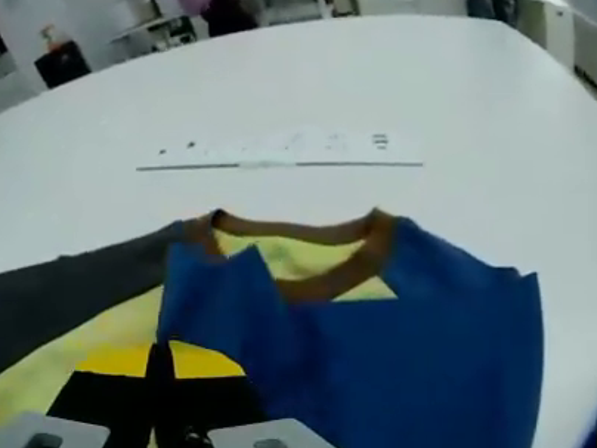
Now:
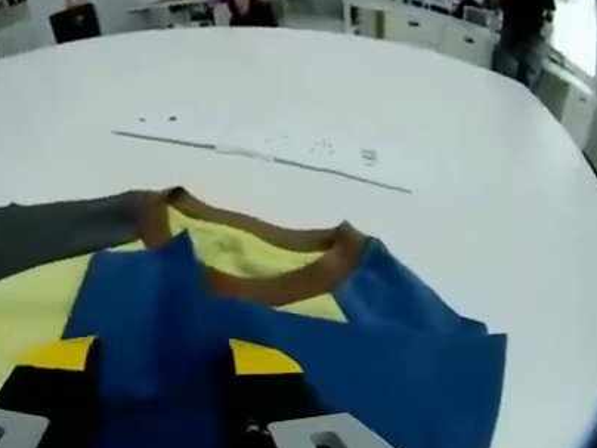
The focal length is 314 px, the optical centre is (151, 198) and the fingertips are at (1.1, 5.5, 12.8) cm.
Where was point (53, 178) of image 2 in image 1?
[94, 223]
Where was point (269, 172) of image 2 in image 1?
[294, 177]
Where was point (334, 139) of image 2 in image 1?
[344, 130]
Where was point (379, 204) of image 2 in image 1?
[399, 184]
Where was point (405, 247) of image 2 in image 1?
[431, 219]
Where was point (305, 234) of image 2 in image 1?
[341, 227]
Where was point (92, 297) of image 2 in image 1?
[171, 327]
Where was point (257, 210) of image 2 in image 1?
[292, 216]
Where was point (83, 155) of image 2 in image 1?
[116, 197]
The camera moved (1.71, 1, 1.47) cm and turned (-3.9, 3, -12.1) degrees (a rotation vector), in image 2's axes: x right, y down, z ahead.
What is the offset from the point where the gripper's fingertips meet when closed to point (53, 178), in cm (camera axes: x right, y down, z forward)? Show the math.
Same point in image 1: (94, 223)
Lens distortion: too large to triangulate
Estimated depth: about 28.2 cm
Right of the camera: about -9.1 cm
Down from the camera: about -1.9 cm
From the fingertips = (right, down, depth) - fingertips = (-9.1, -1.9, 28.2) - (1.1, 5.5, 12.8) = (-10.2, -7.4, 15.4) cm
Is that point where the fingertips would close? no
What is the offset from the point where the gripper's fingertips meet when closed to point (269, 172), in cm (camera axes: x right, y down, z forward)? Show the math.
Same point in image 1: (294, 177)
Lens distortion: too large to triangulate
Estimated depth: about 22.6 cm
Right of the camera: about 8.9 cm
Down from the camera: about -2.0 cm
From the fingertips = (right, down, depth) - fingertips = (8.9, -2.0, 22.6) - (1.1, 5.5, 12.8) = (7.8, -7.5, 9.8) cm
Is that point where the fingertips would close? no
